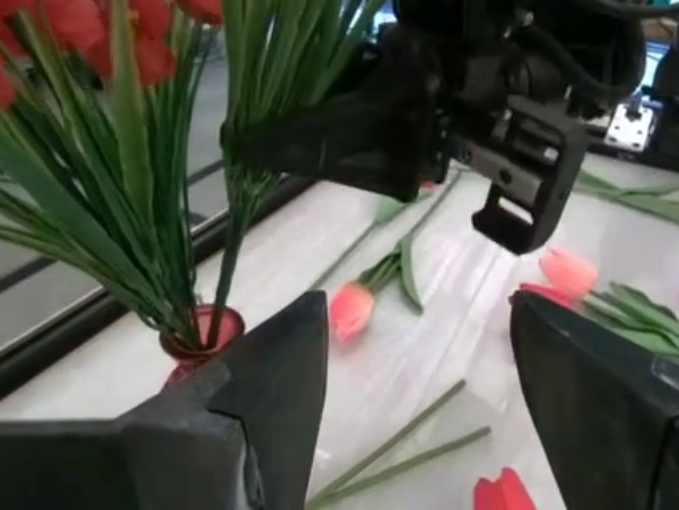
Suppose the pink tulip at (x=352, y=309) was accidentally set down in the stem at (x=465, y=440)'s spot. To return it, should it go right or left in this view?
left

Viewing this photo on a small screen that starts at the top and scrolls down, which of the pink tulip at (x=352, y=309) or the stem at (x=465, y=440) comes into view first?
the pink tulip

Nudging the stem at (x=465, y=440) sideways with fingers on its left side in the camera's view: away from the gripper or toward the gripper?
away from the gripper

